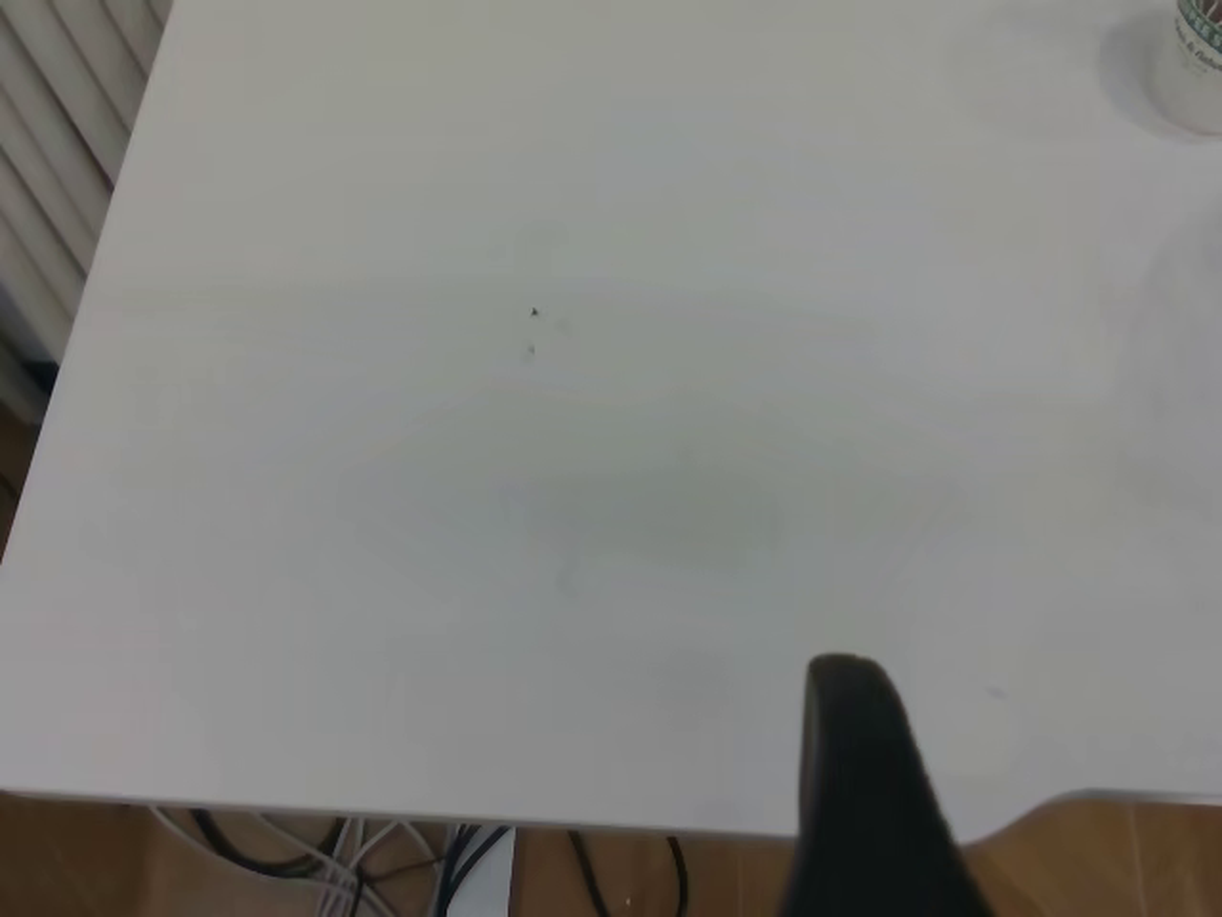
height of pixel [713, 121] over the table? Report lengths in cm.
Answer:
about 0.0 cm
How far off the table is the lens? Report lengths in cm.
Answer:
about 47.0 cm
